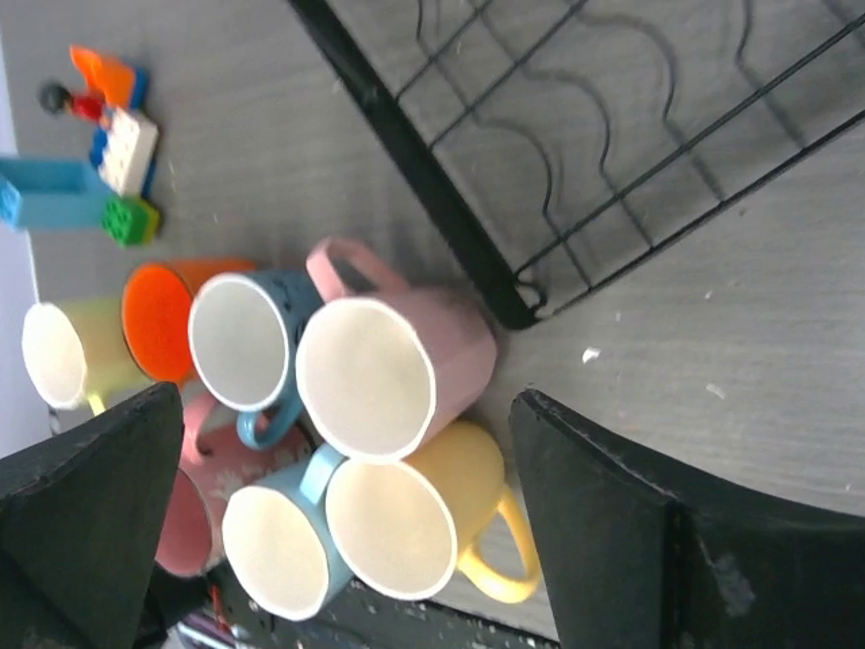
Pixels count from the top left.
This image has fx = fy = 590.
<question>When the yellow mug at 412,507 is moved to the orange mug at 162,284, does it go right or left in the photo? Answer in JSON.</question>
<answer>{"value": "left"}</answer>
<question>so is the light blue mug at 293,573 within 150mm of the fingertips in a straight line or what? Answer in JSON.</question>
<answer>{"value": false}</answer>
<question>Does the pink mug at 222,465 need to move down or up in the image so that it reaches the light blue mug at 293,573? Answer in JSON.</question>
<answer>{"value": "down"}</answer>
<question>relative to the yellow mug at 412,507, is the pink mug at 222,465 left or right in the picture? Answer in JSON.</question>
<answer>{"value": "left"}</answer>
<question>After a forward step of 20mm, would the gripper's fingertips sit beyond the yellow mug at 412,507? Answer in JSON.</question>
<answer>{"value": false}</answer>
